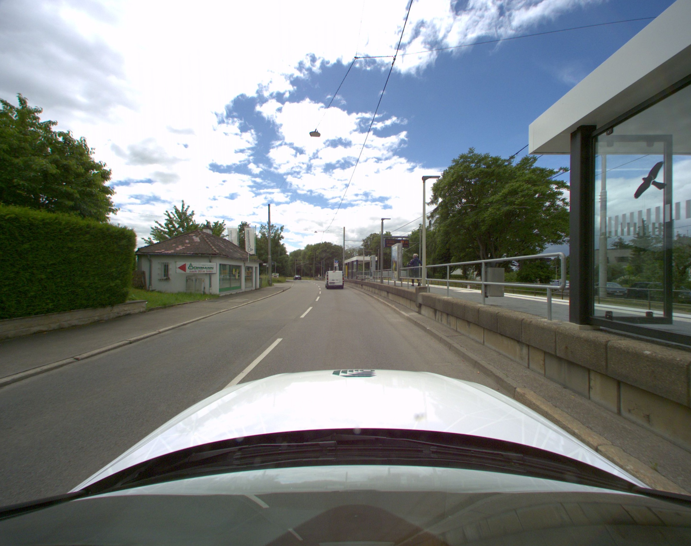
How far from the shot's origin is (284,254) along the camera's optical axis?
5834cm

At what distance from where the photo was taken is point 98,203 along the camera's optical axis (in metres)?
10.00

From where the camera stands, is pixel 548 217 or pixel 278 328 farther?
pixel 548 217

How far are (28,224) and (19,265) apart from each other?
938mm

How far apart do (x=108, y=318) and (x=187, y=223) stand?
17.7 metres

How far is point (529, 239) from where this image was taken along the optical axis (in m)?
27.2

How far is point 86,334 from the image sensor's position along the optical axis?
21.6ft

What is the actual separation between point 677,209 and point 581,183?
102 cm

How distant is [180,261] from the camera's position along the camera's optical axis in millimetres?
15938

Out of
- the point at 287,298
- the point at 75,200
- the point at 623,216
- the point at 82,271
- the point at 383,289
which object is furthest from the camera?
the point at 287,298

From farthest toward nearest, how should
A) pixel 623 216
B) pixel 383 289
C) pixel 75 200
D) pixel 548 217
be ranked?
pixel 548 217 → pixel 383 289 → pixel 75 200 → pixel 623 216

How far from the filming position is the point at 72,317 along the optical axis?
282 inches

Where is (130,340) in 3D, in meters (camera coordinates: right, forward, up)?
(-5.29, 6.22, -1.63)

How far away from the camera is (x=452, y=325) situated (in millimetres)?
6369

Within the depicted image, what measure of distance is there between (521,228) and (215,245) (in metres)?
26.2

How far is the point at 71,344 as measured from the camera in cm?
573

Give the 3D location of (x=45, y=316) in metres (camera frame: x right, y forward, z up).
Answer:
(-7.68, 6.52, -1.12)

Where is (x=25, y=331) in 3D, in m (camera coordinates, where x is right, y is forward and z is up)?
(-7.69, 6.13, -1.40)

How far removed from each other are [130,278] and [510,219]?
32.1 m

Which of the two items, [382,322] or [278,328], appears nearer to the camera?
[278,328]

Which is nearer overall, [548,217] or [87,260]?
[87,260]

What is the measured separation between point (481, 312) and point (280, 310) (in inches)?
335

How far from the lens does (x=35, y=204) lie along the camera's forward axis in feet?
28.7
